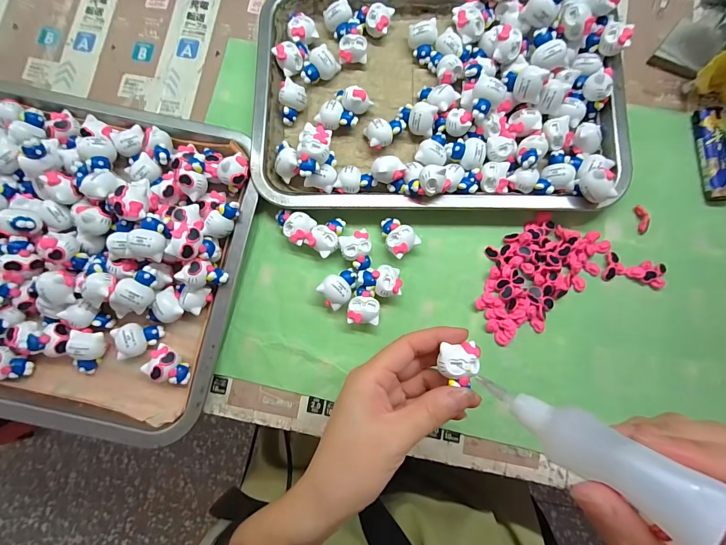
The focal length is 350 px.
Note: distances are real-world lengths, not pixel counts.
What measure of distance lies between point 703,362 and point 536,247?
15.9 cm

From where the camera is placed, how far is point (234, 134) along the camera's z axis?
0.998ft

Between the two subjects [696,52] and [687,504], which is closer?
[687,504]

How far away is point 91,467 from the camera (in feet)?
3.327

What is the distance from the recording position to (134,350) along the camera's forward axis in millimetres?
273

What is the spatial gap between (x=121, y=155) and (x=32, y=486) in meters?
1.272

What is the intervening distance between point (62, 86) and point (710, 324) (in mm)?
610

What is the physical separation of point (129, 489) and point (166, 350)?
1.053m

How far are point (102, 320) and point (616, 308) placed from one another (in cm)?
41.8

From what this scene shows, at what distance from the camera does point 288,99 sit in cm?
29.7

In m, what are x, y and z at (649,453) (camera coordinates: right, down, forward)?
(0.113, 0.072, 0.138)

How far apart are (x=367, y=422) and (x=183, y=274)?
17.4cm

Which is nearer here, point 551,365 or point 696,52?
point 551,365

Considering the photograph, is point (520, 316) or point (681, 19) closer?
point (520, 316)

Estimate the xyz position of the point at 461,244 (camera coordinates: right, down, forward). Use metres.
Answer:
(0.084, -0.024, 0.297)

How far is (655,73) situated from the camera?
1.036 ft

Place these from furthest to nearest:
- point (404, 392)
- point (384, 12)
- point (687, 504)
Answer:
point (384, 12) → point (404, 392) → point (687, 504)

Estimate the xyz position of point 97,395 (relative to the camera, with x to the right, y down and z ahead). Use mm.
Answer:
(-217, 100, 284)

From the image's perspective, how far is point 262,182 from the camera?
0.288 meters

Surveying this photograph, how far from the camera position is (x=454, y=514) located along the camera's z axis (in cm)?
34.1

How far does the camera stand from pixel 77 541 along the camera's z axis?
0.972 m

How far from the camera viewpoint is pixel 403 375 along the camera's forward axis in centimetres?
22.8

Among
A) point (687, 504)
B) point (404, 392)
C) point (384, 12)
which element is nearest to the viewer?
point (687, 504)
